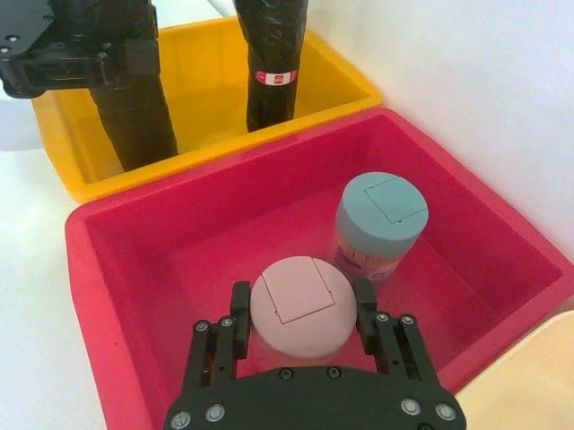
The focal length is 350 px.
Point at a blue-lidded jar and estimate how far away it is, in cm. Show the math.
Pixel: (380, 210)
Edge pixels: (336, 214), (415, 241)
Span in the image = √((415 − 336)² + (241 − 214)²) = 83 px
Actual span ≈ 4.4 cm
Distance from the camera = focal length × actual span ÷ span in the image = 350 × 4.4 ÷ 83 = 18.6 cm
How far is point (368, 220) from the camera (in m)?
0.188
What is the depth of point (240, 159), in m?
0.232
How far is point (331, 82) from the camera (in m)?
0.324
